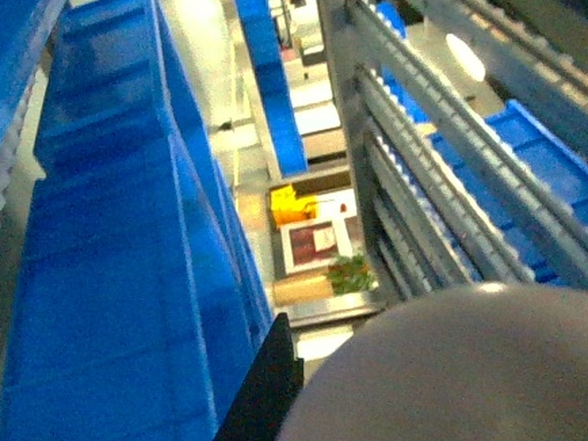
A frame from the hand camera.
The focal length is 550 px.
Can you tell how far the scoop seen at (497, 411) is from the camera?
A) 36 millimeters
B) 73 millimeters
B
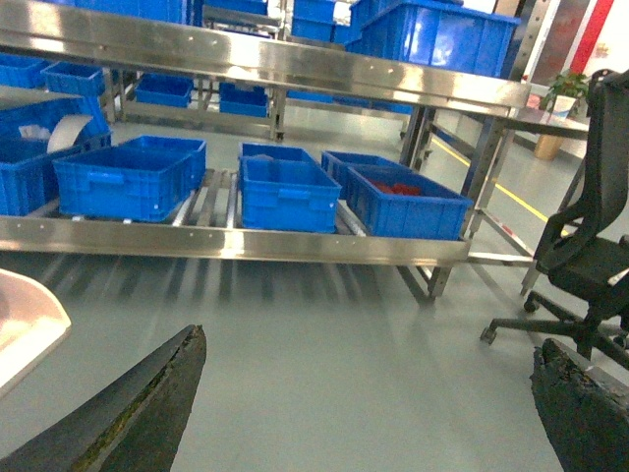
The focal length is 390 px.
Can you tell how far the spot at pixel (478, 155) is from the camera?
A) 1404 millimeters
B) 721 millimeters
A
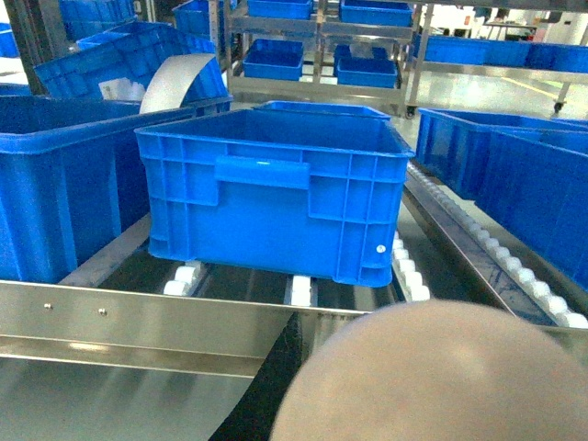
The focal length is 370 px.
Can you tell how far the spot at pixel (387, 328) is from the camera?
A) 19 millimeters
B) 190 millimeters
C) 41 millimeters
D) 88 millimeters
D
